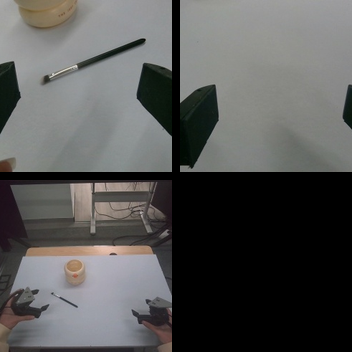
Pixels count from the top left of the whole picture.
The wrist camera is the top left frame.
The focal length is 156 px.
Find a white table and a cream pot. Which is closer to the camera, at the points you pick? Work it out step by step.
White table: at (97, 118), depth ≈ 17.6 cm
Cream pot: at (45, 12), depth ≈ 23.4 cm
Compare the depths: 17.6 < 23.4
Closer: white table
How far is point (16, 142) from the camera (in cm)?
17.8
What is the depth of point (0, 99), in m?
0.081
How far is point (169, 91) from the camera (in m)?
0.078
